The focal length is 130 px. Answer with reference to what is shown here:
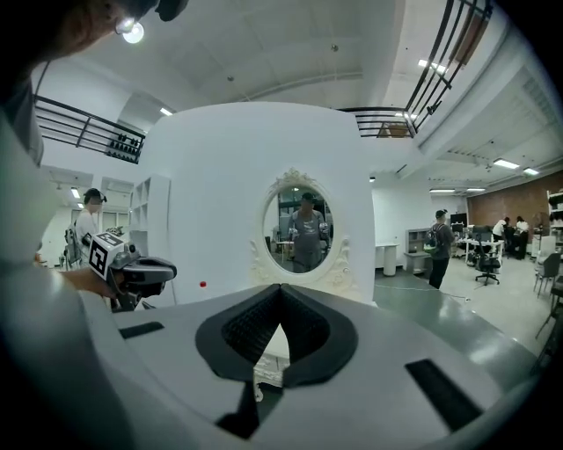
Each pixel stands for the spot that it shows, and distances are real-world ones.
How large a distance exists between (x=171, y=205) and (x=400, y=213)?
14.904 feet

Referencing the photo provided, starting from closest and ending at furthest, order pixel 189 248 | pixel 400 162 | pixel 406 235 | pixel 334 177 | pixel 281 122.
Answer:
pixel 334 177, pixel 281 122, pixel 189 248, pixel 400 162, pixel 406 235

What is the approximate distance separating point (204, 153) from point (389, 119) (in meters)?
3.379

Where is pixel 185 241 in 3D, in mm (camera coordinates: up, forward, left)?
(-183, 1132, 953)

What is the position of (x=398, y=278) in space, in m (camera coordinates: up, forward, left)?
(-1.353, 2.490, -2.829)

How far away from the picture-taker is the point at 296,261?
835 mm

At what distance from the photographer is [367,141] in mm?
2020

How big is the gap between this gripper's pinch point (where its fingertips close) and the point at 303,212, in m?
0.746

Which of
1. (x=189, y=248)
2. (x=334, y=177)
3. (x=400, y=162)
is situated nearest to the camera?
(x=334, y=177)

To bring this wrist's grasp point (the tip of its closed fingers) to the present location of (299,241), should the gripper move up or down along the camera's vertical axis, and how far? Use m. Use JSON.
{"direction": "down", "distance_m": 0.066}

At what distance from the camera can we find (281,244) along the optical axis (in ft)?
2.848

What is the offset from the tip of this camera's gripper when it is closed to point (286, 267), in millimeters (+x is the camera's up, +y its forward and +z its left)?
(-241, 736, -32)

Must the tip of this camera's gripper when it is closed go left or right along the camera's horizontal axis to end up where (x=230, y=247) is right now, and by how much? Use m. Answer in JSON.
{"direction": "left", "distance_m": 0.369}

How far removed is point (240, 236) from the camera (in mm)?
902

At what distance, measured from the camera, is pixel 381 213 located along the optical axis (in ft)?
9.630

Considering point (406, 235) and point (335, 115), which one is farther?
point (406, 235)

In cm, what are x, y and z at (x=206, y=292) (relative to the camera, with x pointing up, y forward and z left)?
(-63.5, 103.8, 69.4)

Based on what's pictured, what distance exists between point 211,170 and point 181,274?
110.2cm

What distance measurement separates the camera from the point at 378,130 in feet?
6.578

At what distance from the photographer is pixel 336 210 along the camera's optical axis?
71.9 centimetres

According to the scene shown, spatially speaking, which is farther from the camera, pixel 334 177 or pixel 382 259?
pixel 382 259

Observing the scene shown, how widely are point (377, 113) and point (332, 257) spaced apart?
3224mm

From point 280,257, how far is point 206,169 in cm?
100.0

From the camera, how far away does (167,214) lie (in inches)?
50.02

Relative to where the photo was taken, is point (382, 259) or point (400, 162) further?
point (382, 259)

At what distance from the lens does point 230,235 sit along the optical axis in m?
0.932

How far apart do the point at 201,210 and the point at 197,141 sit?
79.0 cm
